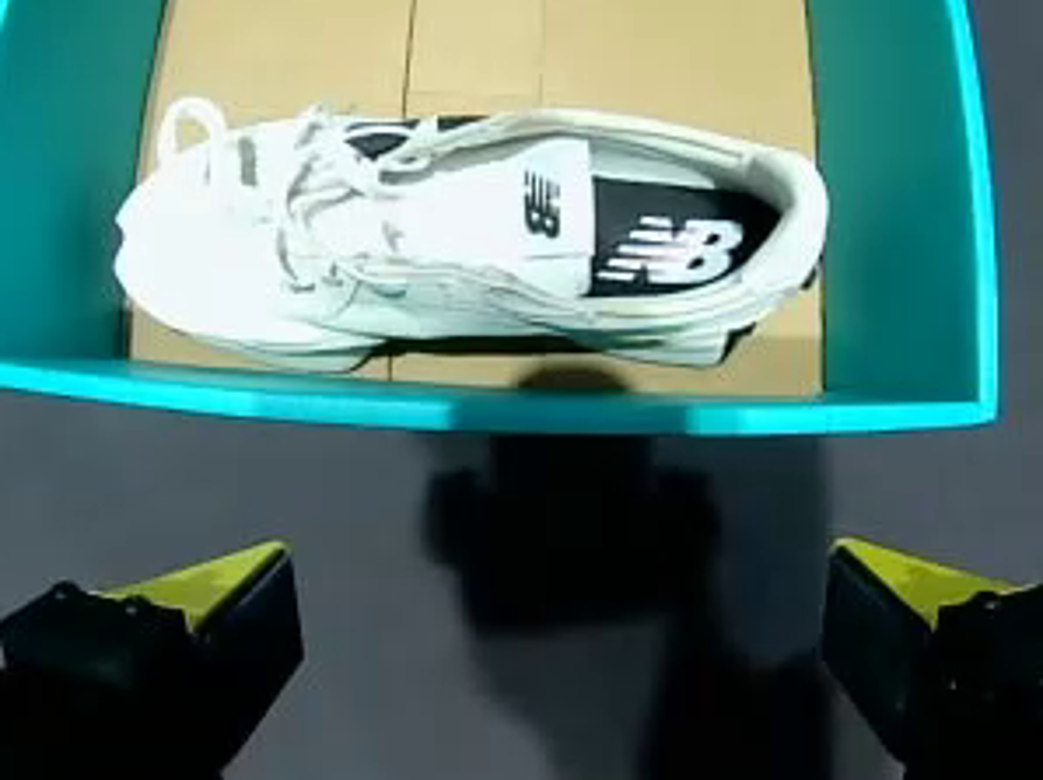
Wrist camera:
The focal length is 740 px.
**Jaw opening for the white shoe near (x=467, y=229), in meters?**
0.079 m.

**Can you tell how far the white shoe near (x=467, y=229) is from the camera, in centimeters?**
24.7 cm.

